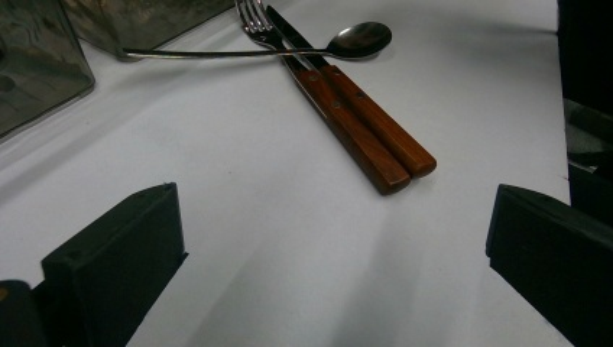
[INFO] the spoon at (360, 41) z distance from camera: 230 mm
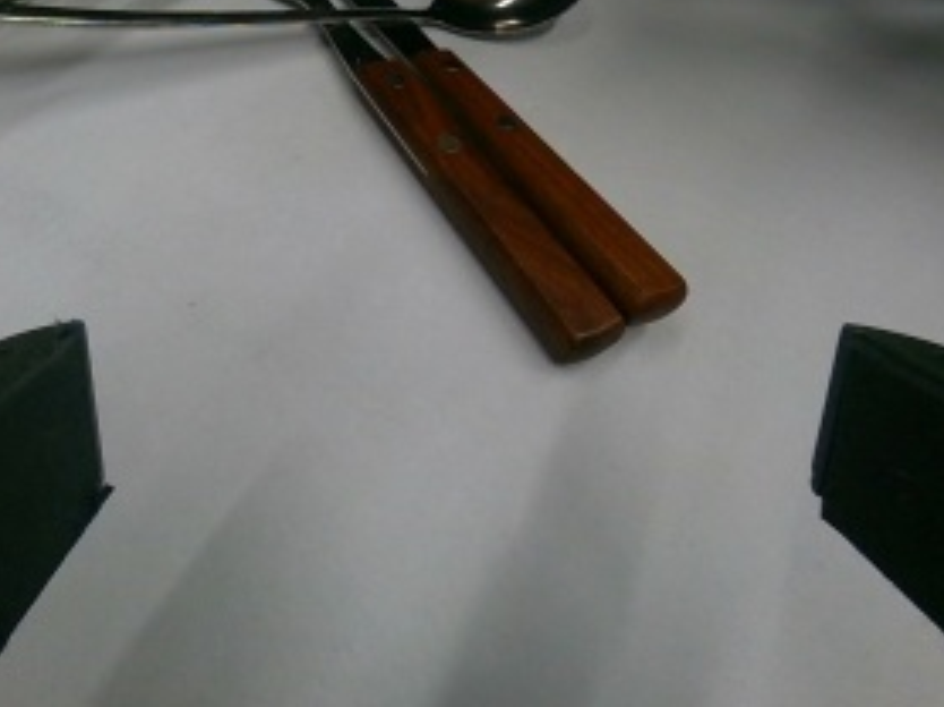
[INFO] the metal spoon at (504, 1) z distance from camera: 227 mm
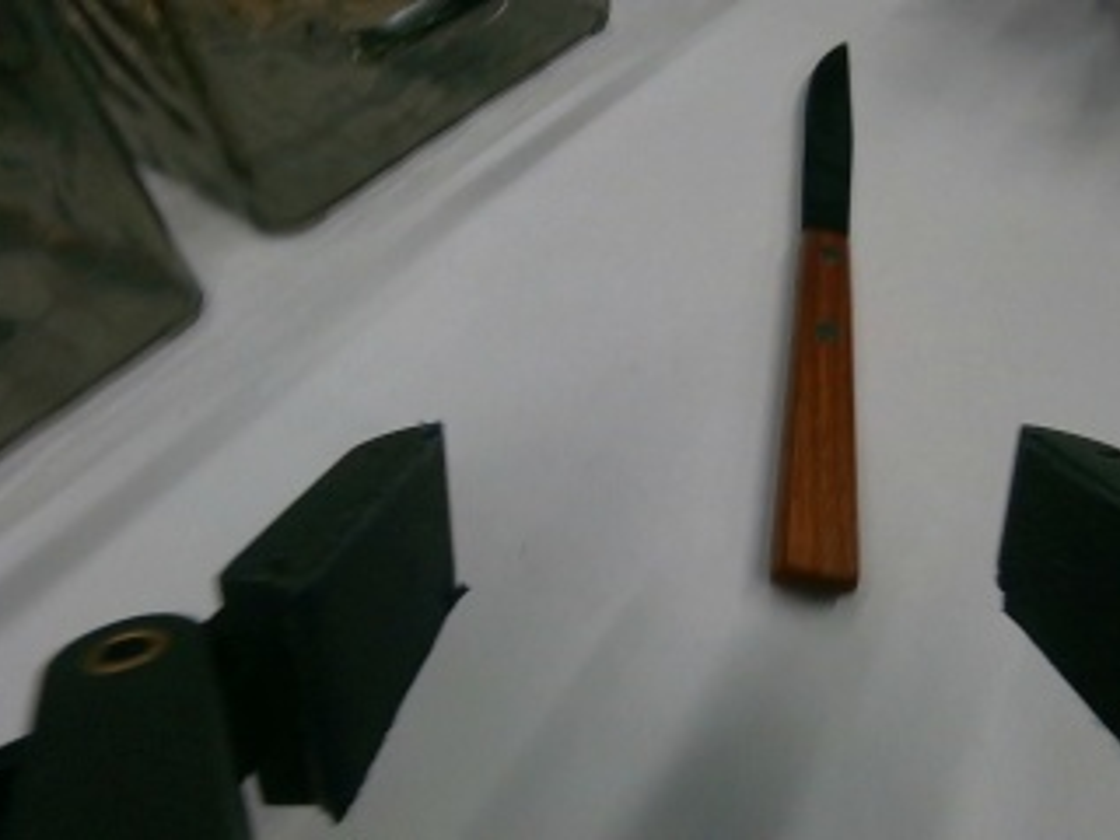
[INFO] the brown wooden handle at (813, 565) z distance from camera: 140 mm
